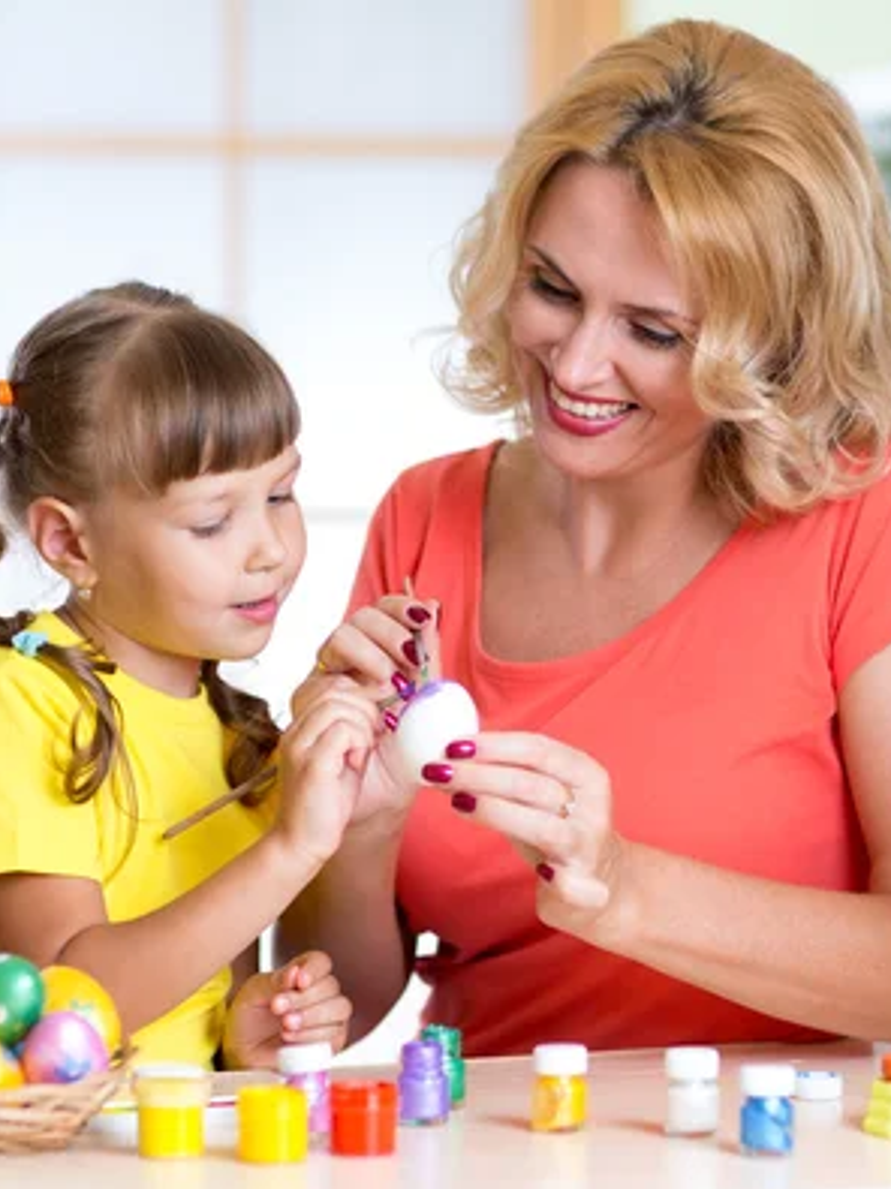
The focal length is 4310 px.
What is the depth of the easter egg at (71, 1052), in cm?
224.7
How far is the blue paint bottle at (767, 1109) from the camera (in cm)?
226.8
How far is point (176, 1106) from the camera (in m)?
2.27
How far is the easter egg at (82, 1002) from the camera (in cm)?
228.6
